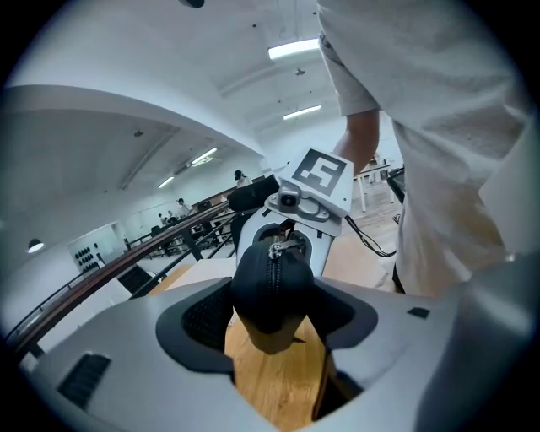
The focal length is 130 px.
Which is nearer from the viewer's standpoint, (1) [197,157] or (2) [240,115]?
(2) [240,115]

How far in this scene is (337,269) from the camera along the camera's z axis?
0.340 meters

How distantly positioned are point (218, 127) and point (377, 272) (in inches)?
93.93

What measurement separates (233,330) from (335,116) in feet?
17.729

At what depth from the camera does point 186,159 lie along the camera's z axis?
13.234 feet

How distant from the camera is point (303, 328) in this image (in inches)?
8.38

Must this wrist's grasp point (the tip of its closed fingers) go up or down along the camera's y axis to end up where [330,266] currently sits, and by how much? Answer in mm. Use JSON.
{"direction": "down", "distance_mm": 110}

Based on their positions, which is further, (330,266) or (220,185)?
(220,185)

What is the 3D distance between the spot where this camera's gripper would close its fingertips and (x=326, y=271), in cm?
31.7

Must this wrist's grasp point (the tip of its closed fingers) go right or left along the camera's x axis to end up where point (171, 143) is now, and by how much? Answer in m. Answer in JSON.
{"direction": "left", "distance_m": 2.740}

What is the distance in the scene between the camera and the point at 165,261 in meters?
2.983

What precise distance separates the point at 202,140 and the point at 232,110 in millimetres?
1562

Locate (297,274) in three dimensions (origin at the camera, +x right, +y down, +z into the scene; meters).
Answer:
(0.020, 0.043, 0.085)

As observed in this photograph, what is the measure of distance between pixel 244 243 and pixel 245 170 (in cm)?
472.7

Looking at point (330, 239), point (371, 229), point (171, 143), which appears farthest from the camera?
point (171, 143)

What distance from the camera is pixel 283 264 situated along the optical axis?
88 millimetres

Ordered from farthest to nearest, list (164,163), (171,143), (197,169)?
1. (197,169)
2. (164,163)
3. (171,143)

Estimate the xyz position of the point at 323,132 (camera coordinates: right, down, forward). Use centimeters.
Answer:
(187.9, -279.2, 375.3)

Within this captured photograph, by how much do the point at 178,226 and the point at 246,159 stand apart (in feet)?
13.408

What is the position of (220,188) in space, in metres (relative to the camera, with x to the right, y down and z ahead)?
(-1.834, -0.988, 4.680)

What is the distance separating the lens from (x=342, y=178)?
5.16 inches

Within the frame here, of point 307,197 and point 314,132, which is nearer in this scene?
point 307,197

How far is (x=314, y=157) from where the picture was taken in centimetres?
14.7

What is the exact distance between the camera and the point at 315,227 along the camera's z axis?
0.149 m

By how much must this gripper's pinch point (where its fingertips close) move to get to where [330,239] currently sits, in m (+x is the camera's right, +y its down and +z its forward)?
(0.065, -0.024, 0.032)

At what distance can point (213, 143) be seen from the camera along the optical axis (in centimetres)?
377.8

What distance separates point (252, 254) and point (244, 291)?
0.029m
